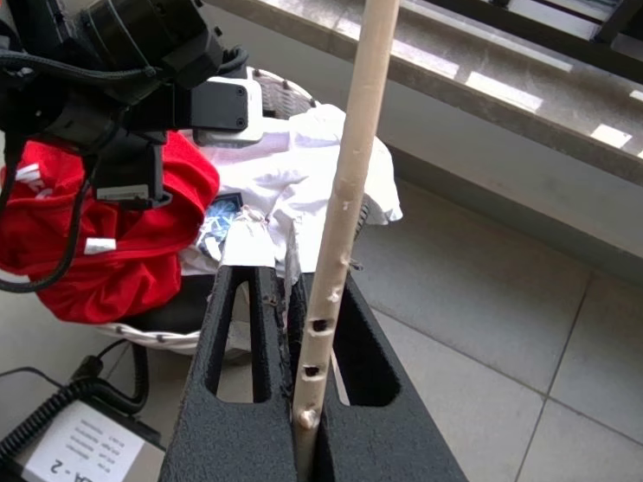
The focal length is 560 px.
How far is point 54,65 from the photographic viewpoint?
24.0cm

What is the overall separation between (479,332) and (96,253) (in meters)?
0.63

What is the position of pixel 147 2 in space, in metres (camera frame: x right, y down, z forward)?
(-0.082, -0.114, 0.260)

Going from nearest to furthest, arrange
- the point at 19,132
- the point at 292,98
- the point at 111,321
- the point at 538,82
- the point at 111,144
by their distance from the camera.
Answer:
the point at 19,132 < the point at 111,144 < the point at 111,321 < the point at 292,98 < the point at 538,82

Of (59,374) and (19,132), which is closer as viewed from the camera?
(19,132)

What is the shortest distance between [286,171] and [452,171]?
0.42 metres

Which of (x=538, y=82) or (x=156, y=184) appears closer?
(x=156, y=184)

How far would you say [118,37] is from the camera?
10.30 inches

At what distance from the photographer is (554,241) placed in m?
0.98

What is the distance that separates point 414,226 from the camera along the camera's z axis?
990 millimetres

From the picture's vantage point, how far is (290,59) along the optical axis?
0.87 meters

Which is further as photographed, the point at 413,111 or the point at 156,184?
the point at 413,111

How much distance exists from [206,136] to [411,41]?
51.7 cm

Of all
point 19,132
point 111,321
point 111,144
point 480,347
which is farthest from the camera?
point 480,347

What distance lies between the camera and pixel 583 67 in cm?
79.1

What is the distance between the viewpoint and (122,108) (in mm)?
296

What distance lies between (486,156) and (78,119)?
0.70 metres

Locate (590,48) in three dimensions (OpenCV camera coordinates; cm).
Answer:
(32.1, -23.4, 74.6)

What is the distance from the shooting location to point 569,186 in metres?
0.86

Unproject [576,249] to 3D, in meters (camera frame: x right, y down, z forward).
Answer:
(0.400, 0.014, 0.972)

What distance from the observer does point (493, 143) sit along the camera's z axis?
84.3 centimetres

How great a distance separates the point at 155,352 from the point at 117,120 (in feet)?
1.96

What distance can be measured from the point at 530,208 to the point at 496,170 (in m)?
0.09
